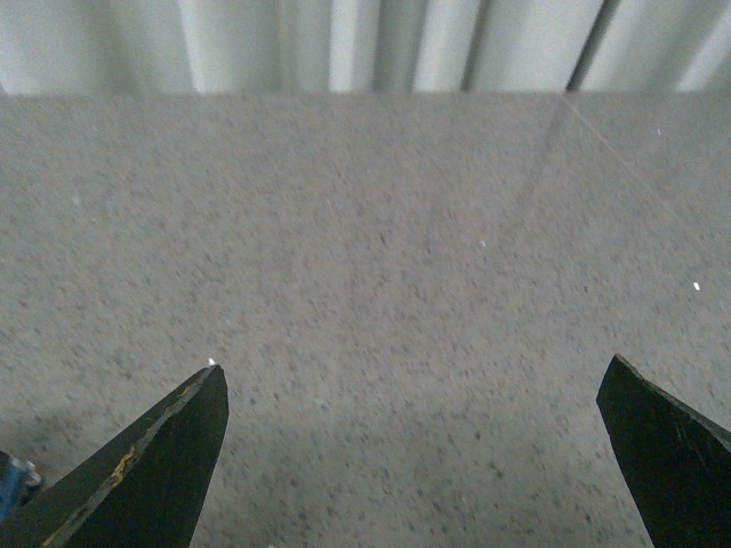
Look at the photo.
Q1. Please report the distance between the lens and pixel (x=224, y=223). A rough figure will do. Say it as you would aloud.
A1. twenty-nine centimetres

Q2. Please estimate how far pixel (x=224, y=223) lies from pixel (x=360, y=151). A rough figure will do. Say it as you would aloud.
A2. fourteen centimetres

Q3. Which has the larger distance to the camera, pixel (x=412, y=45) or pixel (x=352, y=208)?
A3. pixel (x=412, y=45)

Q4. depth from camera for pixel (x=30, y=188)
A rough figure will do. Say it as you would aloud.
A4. thirty centimetres

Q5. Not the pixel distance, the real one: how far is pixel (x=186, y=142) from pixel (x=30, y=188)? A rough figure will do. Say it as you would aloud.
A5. eleven centimetres

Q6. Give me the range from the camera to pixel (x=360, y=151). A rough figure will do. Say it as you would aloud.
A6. thirty-seven centimetres

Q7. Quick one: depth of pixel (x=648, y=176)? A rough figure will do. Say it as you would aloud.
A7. thirty-eight centimetres

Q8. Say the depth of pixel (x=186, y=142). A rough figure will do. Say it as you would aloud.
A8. thirty-six centimetres

